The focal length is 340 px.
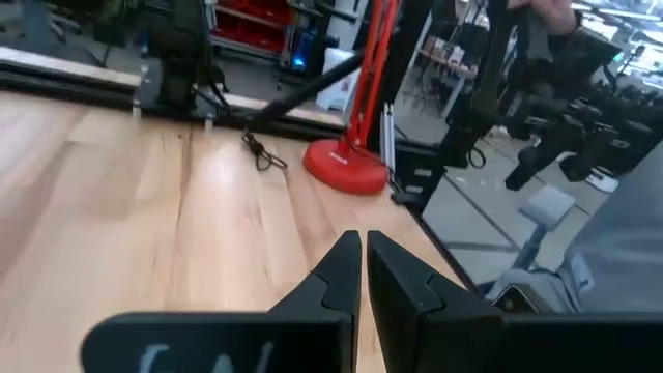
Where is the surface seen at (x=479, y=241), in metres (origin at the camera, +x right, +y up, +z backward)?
(0.998, -0.360, -2.305)

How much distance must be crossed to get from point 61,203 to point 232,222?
0.541ft

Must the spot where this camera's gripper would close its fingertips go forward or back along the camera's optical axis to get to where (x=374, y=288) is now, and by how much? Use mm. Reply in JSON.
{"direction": "back", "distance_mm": 18}

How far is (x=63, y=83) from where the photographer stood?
515 mm

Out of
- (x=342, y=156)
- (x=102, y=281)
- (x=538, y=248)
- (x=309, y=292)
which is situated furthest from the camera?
(x=538, y=248)

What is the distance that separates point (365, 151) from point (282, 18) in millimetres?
3678

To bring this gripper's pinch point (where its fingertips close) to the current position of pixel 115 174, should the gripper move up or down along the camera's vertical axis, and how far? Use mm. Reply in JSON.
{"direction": "up", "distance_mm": 37}

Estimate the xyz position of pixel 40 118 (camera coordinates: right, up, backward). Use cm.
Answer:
(-38.9, 9.4, -44.0)

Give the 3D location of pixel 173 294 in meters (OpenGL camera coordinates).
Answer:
(-0.136, -0.089, -0.282)

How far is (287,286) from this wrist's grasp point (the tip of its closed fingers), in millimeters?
238

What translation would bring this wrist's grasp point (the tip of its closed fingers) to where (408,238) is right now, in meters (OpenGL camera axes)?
(0.094, -0.049, -0.359)

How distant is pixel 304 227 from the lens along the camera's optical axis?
415 millimetres

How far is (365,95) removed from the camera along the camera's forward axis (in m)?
0.533

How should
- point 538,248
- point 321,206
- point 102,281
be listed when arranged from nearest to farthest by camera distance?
point 102,281, point 321,206, point 538,248

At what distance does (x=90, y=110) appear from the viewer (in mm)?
497

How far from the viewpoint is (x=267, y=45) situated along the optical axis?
151.91 inches

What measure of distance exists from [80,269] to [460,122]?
0.721 metres

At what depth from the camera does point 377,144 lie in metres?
0.647

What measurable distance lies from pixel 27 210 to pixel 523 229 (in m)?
2.979

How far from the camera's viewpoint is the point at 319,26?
358.5cm

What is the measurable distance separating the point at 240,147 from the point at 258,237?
0.217m

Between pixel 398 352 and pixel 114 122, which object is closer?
pixel 398 352

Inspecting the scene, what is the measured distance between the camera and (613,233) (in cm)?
79.8

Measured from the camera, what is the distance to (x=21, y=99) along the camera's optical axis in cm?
46.4

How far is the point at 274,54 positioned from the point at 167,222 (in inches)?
154.66

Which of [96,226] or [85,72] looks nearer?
[96,226]

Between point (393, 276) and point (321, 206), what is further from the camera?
point (321, 206)
